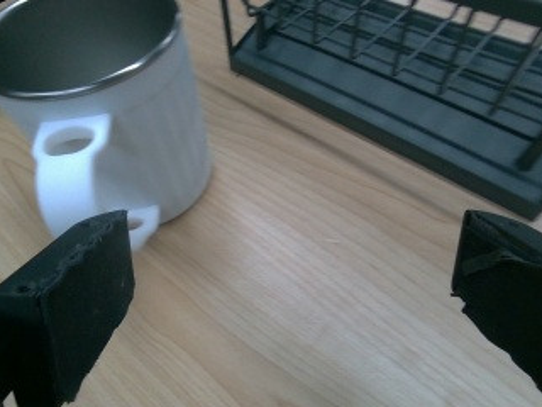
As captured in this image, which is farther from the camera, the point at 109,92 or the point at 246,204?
the point at 246,204

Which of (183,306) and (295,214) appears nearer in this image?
(183,306)

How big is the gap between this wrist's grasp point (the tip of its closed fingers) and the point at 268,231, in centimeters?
9.6

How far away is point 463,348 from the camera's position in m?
0.169

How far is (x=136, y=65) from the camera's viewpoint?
0.434 feet

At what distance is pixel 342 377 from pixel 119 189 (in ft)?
0.429

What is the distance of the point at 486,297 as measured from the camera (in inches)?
3.23

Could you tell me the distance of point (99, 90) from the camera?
0.129 m

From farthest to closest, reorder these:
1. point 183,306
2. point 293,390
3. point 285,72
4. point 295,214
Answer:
1. point 285,72
2. point 295,214
3. point 183,306
4. point 293,390

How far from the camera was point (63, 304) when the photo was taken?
0.208ft

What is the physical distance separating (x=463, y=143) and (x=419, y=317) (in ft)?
0.348

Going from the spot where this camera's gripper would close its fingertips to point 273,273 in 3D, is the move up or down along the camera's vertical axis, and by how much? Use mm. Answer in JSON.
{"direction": "down", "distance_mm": 30}

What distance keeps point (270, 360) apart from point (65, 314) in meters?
0.123

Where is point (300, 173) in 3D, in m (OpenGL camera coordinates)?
(0.018, 0.018, -0.229)

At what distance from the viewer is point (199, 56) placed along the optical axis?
303mm

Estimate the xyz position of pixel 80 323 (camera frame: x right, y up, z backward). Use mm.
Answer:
(-36, -23, -68)

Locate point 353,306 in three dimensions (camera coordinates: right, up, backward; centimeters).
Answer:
(4.0, -5.0, -18.2)

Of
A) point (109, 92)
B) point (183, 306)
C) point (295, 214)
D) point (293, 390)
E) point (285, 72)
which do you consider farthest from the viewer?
point (285, 72)

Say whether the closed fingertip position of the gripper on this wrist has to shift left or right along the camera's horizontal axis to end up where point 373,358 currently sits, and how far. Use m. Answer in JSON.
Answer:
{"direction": "right", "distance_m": 0.040}

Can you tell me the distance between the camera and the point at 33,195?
0.750 feet

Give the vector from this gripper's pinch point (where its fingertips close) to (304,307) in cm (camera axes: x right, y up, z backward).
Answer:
(1.0, -4.5, -7.0)

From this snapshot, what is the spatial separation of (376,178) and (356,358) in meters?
0.105

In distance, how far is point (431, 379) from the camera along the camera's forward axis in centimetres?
16.2

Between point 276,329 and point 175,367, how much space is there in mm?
50

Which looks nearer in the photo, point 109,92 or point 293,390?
point 109,92

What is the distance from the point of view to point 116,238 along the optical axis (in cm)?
8.3

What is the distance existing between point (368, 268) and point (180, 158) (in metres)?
0.111
